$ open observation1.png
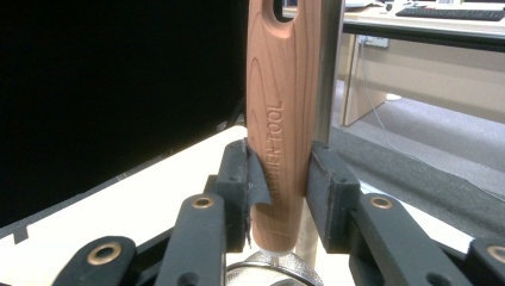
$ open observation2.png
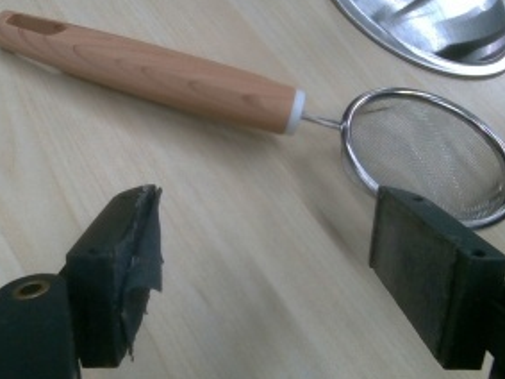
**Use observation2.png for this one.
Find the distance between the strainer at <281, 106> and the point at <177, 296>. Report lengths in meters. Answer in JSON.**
{"result_m": 0.074}

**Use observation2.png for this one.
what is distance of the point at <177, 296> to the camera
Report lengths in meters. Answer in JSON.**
{"result_m": 0.127}

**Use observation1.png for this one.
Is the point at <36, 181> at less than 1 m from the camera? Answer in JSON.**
{"result": true}

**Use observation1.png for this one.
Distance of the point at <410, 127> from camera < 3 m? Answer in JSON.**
{"result": true}

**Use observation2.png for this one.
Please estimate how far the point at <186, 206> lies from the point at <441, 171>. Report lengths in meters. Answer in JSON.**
{"result_m": 0.118}

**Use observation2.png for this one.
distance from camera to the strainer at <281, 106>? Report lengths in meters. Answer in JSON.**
{"result_m": 0.139}

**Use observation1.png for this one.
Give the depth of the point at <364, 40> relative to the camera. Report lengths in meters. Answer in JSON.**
{"result_m": 1.475}

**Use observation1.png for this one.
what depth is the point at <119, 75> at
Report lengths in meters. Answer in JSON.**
{"result_m": 0.691}

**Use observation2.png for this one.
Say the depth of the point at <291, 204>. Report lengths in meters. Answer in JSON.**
{"result_m": 0.156}

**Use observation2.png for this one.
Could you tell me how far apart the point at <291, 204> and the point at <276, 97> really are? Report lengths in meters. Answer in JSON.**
{"result_m": 0.043}

